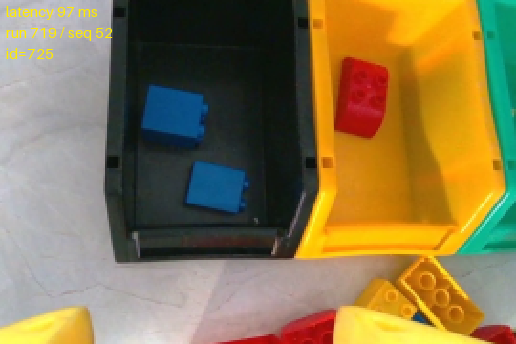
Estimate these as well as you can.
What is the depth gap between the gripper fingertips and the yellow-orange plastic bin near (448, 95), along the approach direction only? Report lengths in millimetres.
198 millimeters along the approach axis.
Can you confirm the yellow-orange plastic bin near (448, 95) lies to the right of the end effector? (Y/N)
Y
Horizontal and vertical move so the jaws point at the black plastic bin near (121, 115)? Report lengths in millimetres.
Jog 50 millimeters left and 14 millimeters up.
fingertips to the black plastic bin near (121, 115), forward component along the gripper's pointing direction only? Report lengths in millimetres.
That'd be 139 millimeters.
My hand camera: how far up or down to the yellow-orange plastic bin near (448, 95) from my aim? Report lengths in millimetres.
11 millimeters up.
